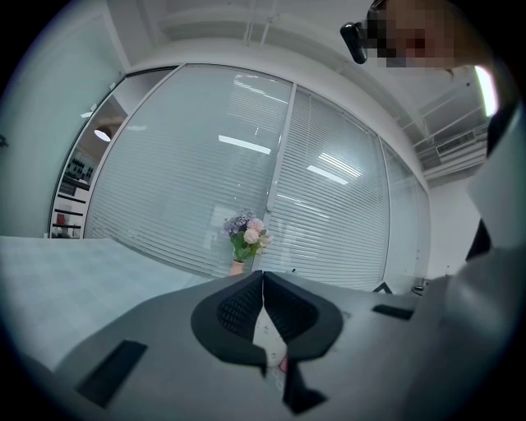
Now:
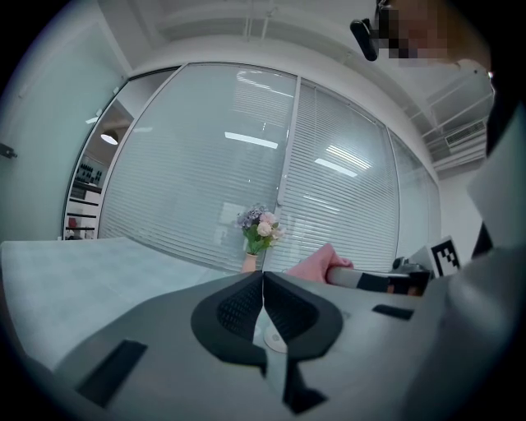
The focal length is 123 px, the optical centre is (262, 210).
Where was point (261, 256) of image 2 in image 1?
[249, 264]
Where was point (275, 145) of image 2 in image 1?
[268, 151]
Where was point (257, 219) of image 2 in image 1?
[244, 225]
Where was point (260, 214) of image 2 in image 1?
[248, 220]
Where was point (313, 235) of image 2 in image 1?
[303, 242]
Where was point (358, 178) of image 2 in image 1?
[349, 186]
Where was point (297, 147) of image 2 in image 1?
[289, 153]
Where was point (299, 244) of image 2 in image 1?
[289, 252]
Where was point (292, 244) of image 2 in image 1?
[283, 252]
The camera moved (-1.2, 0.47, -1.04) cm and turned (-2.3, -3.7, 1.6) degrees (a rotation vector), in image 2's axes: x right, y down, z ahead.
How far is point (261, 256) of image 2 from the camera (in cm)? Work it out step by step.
Match in image 1: (249, 264)
Lens distortion: small
Without the rotation = (249, 264) rotated by (2.3, 3.7, -1.6) degrees = (259, 258)
Shift in x = 259 - 261 = -2 px, too small to triangulate
Depth by eye ~ 57.5 cm
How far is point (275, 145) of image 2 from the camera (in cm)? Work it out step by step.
Match in image 1: (268, 151)
Lens distortion: small
Without the rotation = (268, 151) rotated by (2.3, 3.7, -1.6) degrees = (274, 144)
Shift in x = 274 - 275 = -1 px, too small to triangulate
Depth by eye ~ 66.1 cm
